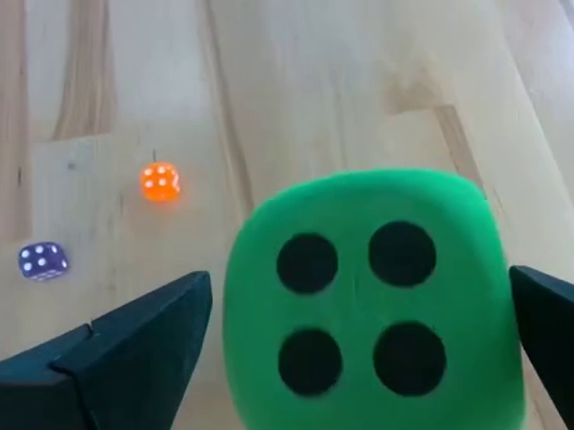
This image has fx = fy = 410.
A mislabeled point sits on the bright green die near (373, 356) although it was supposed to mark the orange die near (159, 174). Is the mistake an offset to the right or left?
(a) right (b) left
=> a
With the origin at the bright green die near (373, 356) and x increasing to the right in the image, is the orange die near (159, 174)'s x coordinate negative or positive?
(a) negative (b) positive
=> a
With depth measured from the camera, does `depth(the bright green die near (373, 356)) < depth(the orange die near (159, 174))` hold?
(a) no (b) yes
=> b
